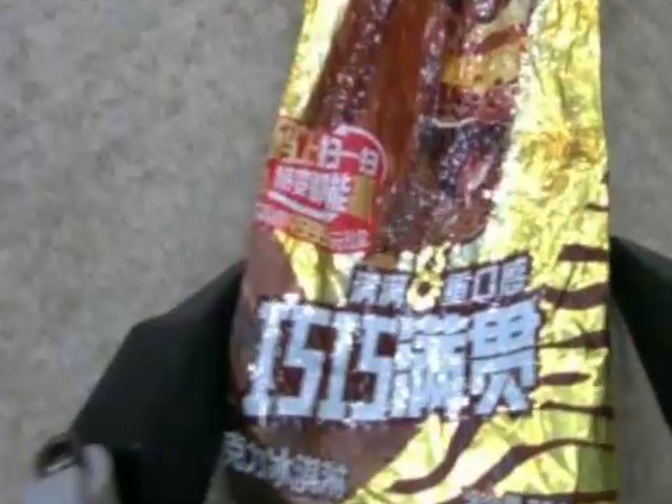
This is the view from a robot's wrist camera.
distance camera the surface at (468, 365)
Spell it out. Eleven centimetres
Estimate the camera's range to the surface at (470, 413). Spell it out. Eleven centimetres
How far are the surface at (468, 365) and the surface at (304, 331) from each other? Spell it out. Three centimetres
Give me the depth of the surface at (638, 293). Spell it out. Twelve centimetres
